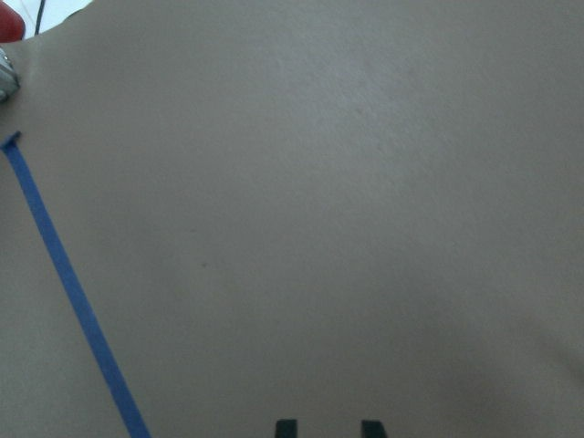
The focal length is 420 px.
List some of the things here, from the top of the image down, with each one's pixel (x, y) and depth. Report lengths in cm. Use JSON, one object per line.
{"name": "silver metal object", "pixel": [9, 85], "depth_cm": 29.4}
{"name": "blue tape strip", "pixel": [128, 409], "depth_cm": 21.9}

